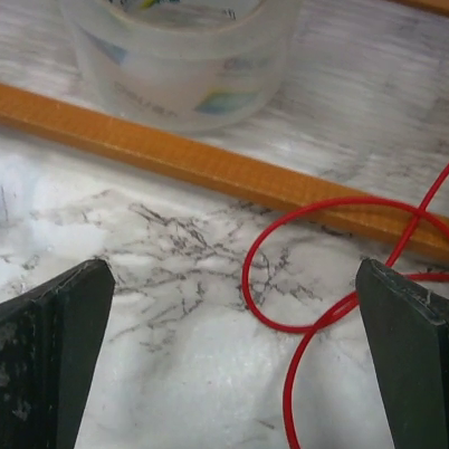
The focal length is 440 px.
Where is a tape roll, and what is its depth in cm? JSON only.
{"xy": [164, 8], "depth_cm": 24.8}
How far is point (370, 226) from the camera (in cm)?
19.2
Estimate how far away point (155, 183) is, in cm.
21.7
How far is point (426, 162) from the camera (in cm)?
24.0
